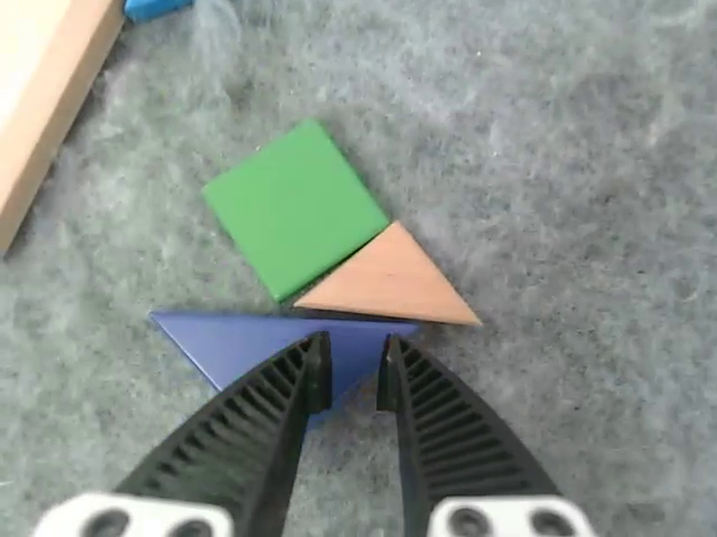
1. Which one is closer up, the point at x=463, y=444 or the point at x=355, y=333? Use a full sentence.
Looking at the point at x=463, y=444 and the point at x=355, y=333, what sits nearer the lens is the point at x=463, y=444.
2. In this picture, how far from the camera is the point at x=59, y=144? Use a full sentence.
The distance between the lens and the point at x=59, y=144 is 13.7 cm.
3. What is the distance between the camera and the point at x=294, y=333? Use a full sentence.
The point at x=294, y=333 has a depth from the camera of 12.8 cm.
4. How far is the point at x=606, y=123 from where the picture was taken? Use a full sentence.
The point at x=606, y=123 sits 14.5 cm from the camera.
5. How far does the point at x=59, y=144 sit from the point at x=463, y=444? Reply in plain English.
Straight-line distance, the point at x=463, y=444 to the point at x=59, y=144: 12.8 cm.
